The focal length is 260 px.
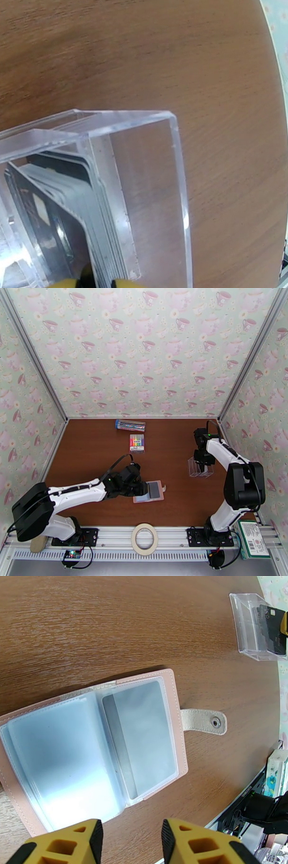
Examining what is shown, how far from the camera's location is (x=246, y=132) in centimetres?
20.0

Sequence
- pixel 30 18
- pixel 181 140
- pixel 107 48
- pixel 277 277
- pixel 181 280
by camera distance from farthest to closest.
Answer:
pixel 277 277, pixel 181 280, pixel 181 140, pixel 107 48, pixel 30 18

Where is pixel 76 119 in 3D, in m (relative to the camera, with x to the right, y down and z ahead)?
(-0.037, -0.013, 0.142)

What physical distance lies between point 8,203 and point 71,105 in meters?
0.063

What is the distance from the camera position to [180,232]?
0.625ft

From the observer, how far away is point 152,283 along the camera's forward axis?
0.190m

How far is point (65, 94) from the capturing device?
0.452ft

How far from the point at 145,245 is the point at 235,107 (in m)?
0.121

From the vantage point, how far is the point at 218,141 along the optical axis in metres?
0.188

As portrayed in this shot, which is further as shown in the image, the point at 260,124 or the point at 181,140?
the point at 260,124

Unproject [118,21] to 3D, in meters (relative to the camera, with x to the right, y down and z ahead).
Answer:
(-0.013, -0.072, 0.142)

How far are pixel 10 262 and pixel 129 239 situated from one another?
8.0cm

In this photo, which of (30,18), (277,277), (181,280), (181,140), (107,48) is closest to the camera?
(30,18)

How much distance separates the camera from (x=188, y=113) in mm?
173

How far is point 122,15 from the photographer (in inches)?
5.60

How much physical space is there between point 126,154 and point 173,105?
0.044 metres

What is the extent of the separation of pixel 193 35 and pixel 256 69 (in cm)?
6.7

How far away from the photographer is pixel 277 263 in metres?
0.279

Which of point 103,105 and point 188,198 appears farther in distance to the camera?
point 188,198

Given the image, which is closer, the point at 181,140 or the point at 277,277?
the point at 181,140

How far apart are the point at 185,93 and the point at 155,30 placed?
0.045 metres

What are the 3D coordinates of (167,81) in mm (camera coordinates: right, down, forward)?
(15, -39, 162)

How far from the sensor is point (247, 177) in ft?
0.691
